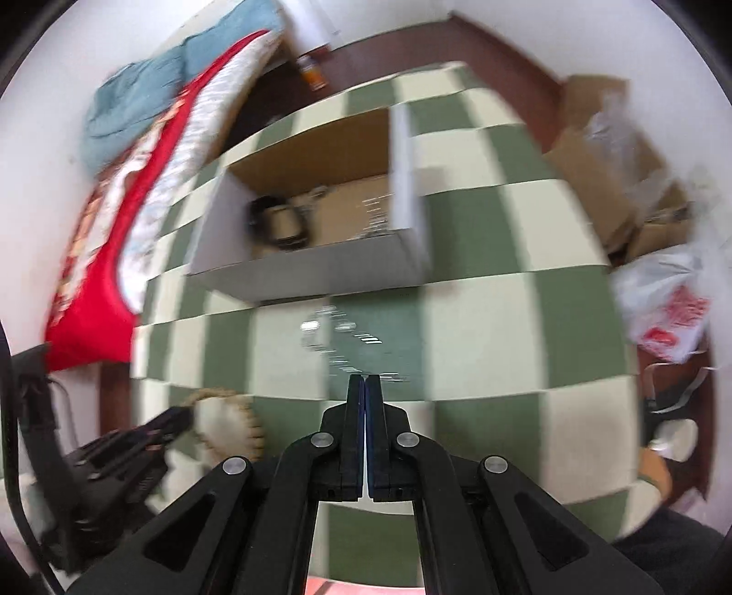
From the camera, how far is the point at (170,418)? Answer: Relative to the camera, the point at (170,418) sits at a depth of 172mm.
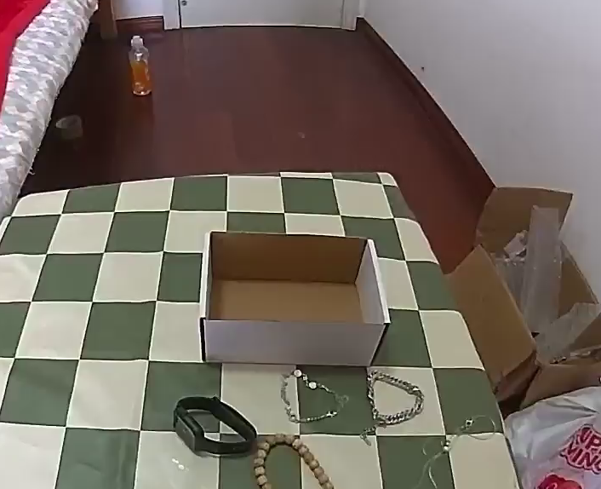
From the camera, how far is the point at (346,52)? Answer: Relative to the camera, the point at (346,52) sits at a depth of 2342mm.
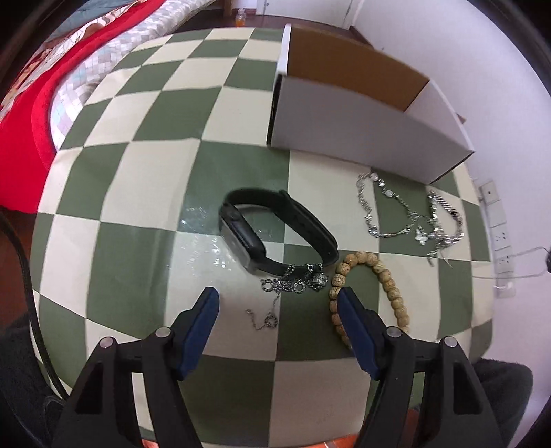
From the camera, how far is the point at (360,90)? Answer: Relative to the camera, the point at (360,90) sits at a depth of 202mm.
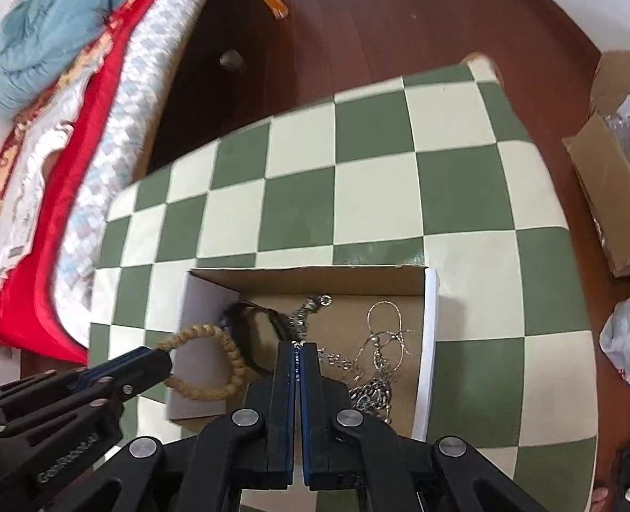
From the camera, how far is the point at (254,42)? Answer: Relative to the camera, the point at (254,42) sits at a depth of 1234mm.
